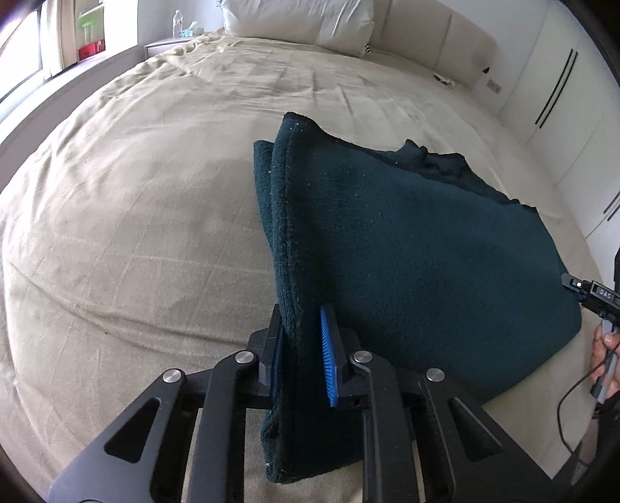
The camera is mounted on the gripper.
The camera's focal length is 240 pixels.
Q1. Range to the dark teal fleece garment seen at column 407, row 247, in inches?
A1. 6.3 in from the camera.

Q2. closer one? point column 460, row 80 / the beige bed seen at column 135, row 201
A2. Pretty sure it's the beige bed seen at column 135, row 201.

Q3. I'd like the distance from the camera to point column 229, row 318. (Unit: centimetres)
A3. 12.4 cm, roughly.

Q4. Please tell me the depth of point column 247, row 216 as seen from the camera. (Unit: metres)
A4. I'd estimate 0.167 m.

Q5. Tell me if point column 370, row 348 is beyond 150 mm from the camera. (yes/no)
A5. no

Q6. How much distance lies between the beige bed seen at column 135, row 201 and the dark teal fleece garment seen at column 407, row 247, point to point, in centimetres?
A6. I'd say 20.2 cm.

